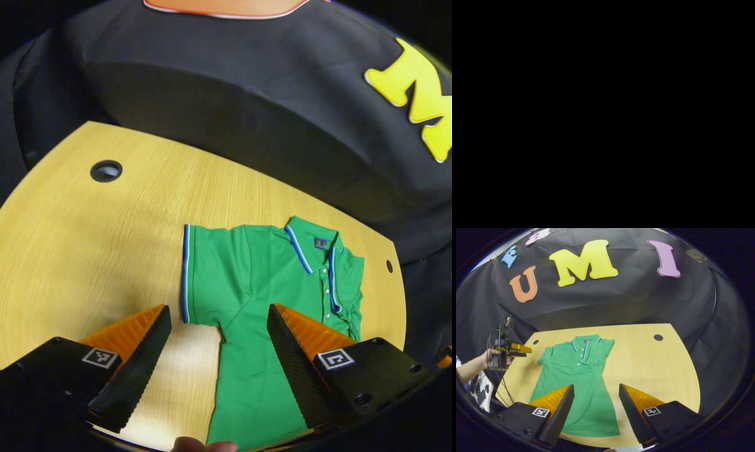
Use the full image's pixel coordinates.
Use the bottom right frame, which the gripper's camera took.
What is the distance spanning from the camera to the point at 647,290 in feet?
1.532

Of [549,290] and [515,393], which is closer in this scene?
[515,393]

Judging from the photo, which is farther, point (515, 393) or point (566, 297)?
point (566, 297)

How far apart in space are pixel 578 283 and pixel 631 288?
0.288 meters

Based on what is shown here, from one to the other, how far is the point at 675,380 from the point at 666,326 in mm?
412

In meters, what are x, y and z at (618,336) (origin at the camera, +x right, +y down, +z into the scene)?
(0.071, -0.026, 0.581)

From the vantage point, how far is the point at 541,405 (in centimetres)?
7.1

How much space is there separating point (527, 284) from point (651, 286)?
78.3 centimetres

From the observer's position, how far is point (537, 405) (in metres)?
0.068

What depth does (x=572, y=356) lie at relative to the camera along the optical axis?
492mm

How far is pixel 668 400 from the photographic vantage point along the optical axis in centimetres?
25.3

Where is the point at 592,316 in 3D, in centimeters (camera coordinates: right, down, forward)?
(-8.2, -17.3, 62.8)

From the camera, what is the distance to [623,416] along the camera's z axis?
0.246 m

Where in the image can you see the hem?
(593, 434)

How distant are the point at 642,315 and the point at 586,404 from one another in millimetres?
605

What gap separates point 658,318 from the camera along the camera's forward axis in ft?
1.947

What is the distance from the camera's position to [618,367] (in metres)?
0.416

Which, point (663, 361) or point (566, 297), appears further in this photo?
point (566, 297)
